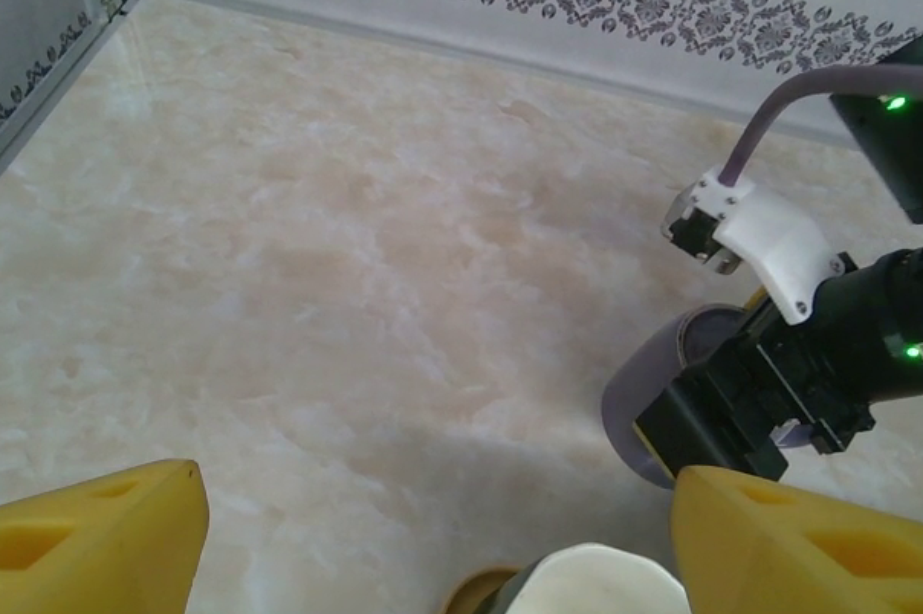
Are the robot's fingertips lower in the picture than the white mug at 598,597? No
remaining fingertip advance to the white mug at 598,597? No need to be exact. 8 centimeters
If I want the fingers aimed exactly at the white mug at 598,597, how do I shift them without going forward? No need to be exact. Right 6 centimeters / down 13 centimeters
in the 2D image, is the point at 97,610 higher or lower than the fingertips Lower
